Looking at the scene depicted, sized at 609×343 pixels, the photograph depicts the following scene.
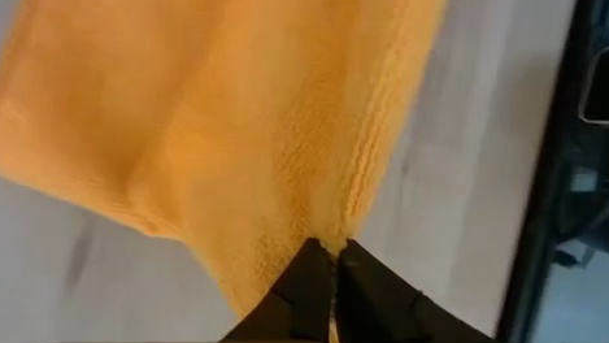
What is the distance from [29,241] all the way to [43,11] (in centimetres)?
8.4

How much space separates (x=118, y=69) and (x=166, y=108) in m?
0.022

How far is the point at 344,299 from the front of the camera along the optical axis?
89 mm

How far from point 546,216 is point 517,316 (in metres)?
0.063

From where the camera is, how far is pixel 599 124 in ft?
0.760

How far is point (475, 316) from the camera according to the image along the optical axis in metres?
0.243

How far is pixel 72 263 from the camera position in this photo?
0.159 metres

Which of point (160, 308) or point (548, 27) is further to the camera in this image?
point (548, 27)

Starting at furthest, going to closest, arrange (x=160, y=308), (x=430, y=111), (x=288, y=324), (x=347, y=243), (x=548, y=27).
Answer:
(x=548, y=27), (x=430, y=111), (x=160, y=308), (x=347, y=243), (x=288, y=324)

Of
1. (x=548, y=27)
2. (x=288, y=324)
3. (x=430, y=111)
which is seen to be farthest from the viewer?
(x=548, y=27)

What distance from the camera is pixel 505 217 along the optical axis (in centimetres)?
24.4

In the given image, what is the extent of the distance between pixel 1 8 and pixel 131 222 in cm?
8.7

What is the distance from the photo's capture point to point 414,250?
8.70 inches

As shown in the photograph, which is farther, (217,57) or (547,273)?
(547,273)

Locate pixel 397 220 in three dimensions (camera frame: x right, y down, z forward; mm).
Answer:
(47, 25, 215)

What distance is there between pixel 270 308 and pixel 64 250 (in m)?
0.127

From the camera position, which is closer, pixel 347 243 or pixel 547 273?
pixel 347 243

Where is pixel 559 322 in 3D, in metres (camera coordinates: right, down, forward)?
(0.159, 0.095, 0.262)

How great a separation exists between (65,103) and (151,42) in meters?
0.039

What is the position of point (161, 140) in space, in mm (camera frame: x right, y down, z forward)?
(-56, -12, 163)

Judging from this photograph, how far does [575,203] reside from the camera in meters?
0.254

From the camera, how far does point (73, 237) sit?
15.8 centimetres

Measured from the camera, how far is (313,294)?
7.1 cm
